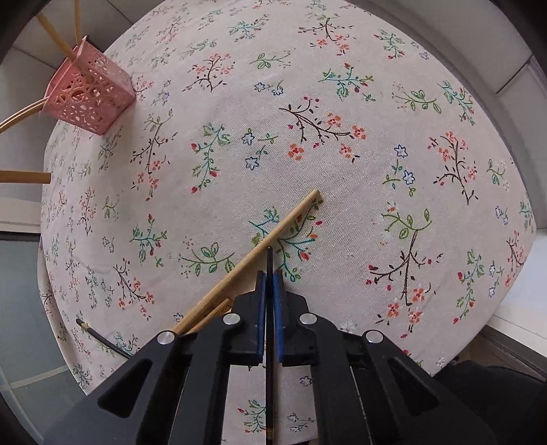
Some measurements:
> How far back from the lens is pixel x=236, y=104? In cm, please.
about 14.1 cm
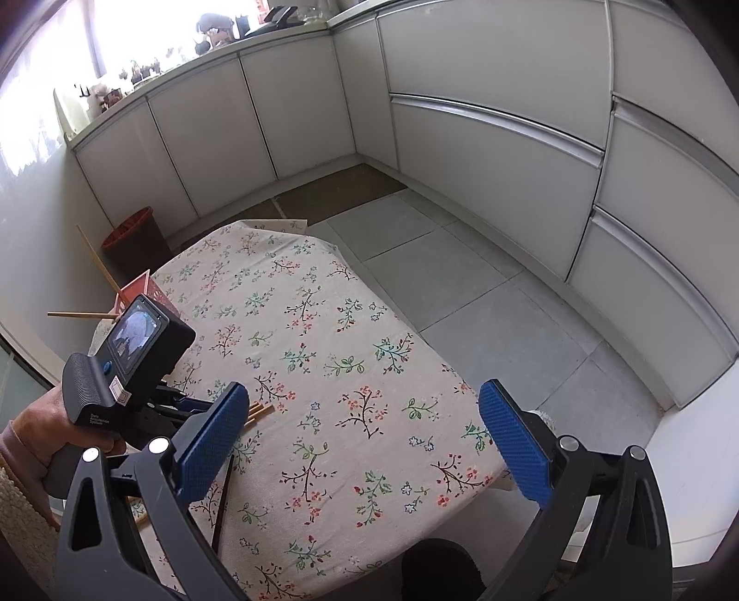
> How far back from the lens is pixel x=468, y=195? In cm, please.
about 73.5 cm
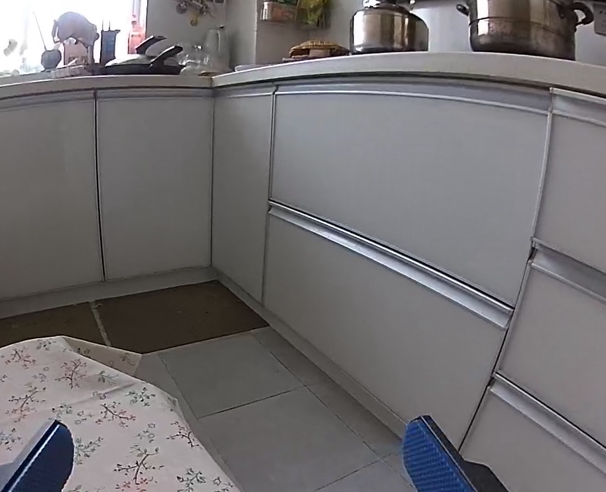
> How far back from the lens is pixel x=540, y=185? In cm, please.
about 49.5 cm
